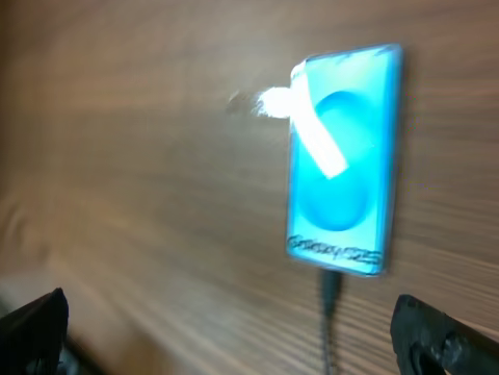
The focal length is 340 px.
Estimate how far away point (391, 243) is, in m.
0.213
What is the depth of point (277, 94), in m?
0.267
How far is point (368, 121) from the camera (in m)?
0.213
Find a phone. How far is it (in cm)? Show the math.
Pixel: (344, 82)
Endpoints: (335, 268), (347, 51)
Size in pixels = sqrt((347 - 335)**2 + (268 - 51)**2) = 217 px
Physical size ~ 14.5 cm
Depth = focal length * physical size / size in pixels = 340 * 14.5 / 217 = 22.7 cm
